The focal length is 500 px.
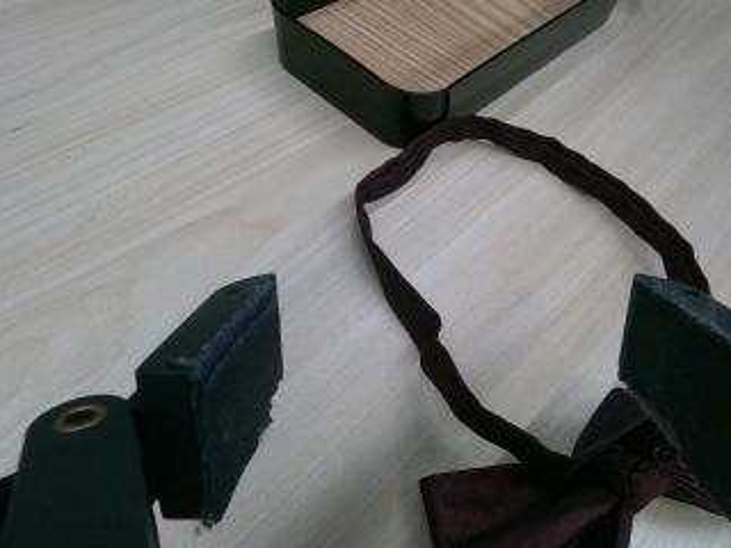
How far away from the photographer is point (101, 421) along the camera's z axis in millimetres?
66

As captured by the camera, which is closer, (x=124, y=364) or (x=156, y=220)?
(x=124, y=364)

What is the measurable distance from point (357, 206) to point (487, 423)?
9.3 centimetres

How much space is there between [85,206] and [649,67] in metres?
0.29

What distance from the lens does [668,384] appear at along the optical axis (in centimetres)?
7.9

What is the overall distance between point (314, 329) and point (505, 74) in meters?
0.15

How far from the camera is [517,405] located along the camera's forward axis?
0.16 metres

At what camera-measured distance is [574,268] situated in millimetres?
191

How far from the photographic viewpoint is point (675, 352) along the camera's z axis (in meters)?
0.08

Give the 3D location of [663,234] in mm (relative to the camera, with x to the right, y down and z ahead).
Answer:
(121, -16, 191)

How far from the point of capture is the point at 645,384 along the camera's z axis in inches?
3.37

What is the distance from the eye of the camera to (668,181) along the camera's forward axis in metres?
0.22

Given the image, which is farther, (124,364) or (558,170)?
(558,170)

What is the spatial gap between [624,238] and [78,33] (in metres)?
0.27

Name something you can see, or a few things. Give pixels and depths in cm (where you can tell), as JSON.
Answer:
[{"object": "dark maroon bow tie", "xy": [542, 508]}, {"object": "tray", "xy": [382, 97], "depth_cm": 20.1}]

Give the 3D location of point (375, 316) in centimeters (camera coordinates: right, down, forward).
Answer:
(0.4, 1.5, 17.4)

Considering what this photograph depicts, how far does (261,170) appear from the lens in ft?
0.68

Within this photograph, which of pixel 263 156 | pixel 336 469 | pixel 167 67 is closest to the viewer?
pixel 336 469
